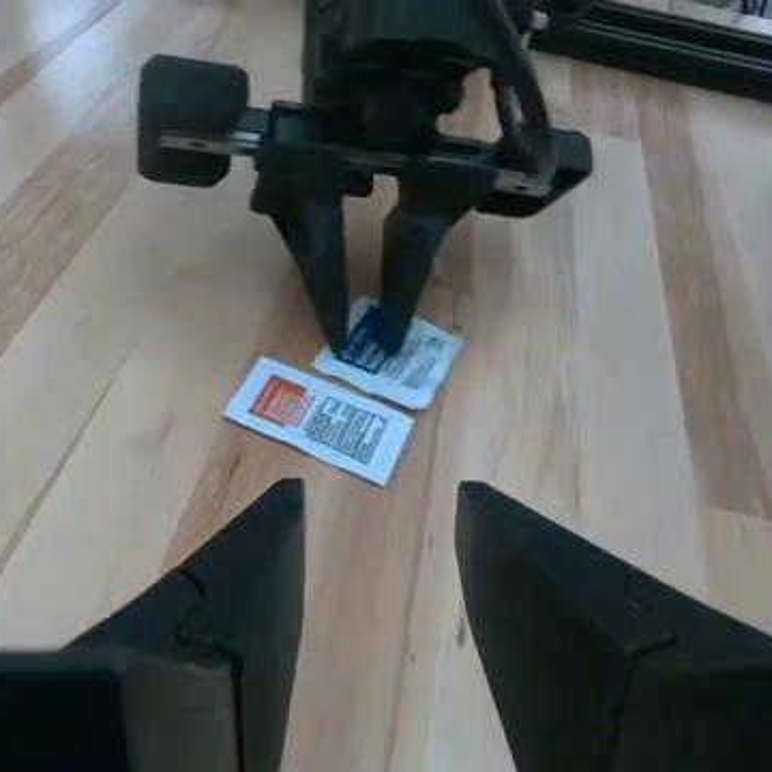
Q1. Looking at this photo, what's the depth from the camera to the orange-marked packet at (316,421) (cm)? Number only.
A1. 25.7

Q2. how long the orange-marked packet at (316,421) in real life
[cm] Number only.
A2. 6.4

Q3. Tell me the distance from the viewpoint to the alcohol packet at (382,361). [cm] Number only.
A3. 28.0

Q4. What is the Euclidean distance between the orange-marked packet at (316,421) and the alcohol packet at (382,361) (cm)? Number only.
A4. 4.3

